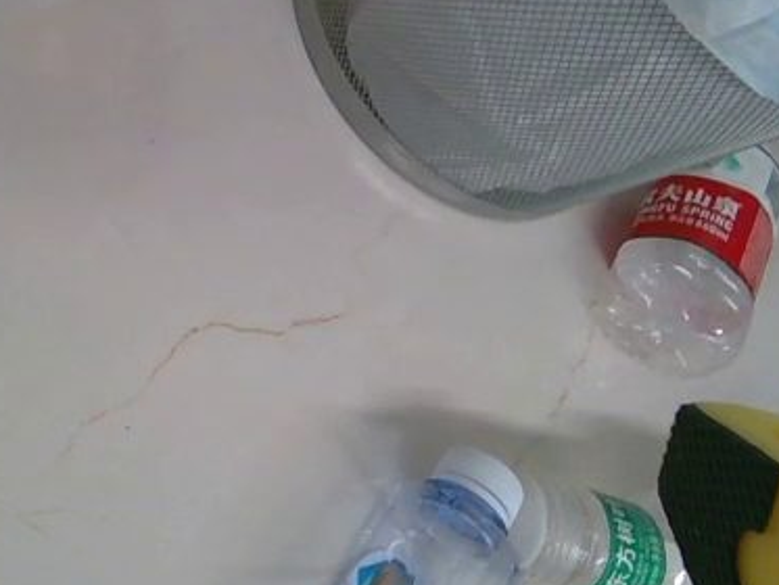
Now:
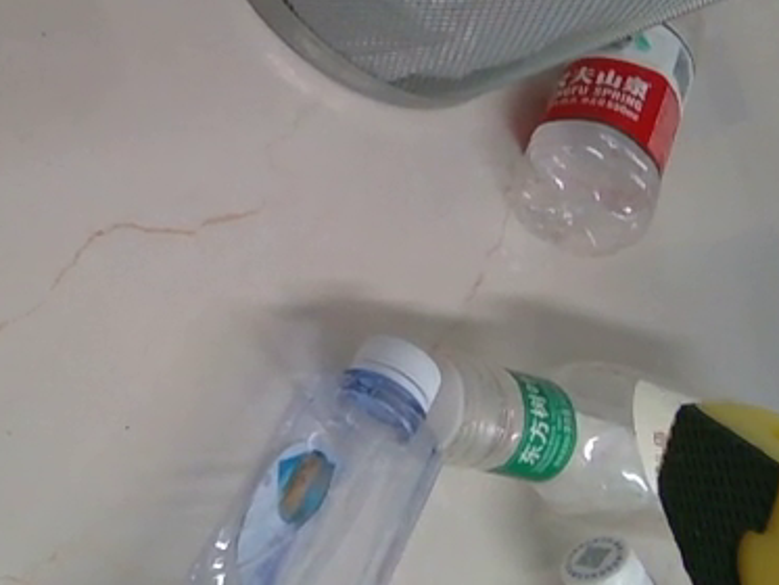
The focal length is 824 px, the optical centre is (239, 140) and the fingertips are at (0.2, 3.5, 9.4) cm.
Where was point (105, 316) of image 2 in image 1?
[196, 411]
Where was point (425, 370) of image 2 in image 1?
[507, 485]
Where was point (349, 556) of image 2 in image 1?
out of view
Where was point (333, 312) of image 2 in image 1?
[416, 420]
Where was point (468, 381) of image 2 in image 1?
[551, 499]
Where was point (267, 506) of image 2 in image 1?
out of view
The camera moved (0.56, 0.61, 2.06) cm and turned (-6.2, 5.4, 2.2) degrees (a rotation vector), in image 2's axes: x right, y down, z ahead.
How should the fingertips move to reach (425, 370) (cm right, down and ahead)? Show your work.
Same point in image 1: (507, 485)
Lens distortion: small
With the camera's turn undone = (507, 485) rotated by (6.2, -5.4, -2.2) degrees = (426, 369)
Parallax in x = 426 − 425 = 1 px, too small to triangulate
Depth by eye ≈ 29.5 cm
Right of the camera = (x − centre x) × depth / focal length = (425 − 239) × 29.5 / 824 = 6.7 cm
Down from the camera = (y − centre y) × depth / focal length = (370 − 140) × 29.5 / 824 = 8.2 cm
Offset = (right, down, depth) − fingertips = (6.7, 8.2, 29.5) − (0.2, 3.5, 9.4) = (6.5, 4.7, 20.1) cm
Between the fingers? no
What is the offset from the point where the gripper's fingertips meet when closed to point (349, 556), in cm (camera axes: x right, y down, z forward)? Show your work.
Same point in image 1: out of view, so can't triangulate
Depth by eye ≈ 30.3 cm
Right of the camera = (x − centre x) × depth / focal length = (349 − 239) × 30.3 / 824 = 4.0 cm
Down from the camera = (y − centre y) × depth / focal length = (556 − 140) × 30.3 / 824 = 15.3 cm
Offset = (right, down, depth) − fingertips = (4.0, 15.3, 30.3) − (0.2, 3.5, 9.4) = (3.8, 11.8, 20.9) cm
Between the fingers? no
